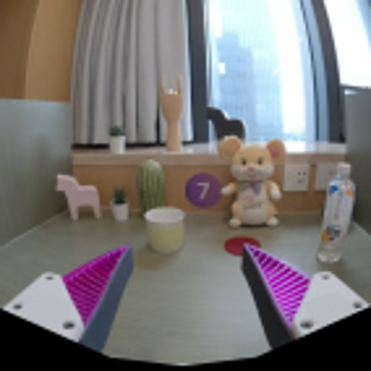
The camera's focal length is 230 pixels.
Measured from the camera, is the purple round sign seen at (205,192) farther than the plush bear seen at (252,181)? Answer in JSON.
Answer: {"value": true}
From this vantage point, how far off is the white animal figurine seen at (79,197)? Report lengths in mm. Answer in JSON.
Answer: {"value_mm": 687}
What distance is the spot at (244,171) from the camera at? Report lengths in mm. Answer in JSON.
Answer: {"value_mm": 600}
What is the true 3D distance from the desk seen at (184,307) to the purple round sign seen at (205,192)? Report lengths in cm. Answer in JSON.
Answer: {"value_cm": 43.9}
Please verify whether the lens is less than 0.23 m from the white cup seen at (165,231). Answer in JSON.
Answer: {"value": false}
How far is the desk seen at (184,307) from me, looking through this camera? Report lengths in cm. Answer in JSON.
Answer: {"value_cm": 34.6}
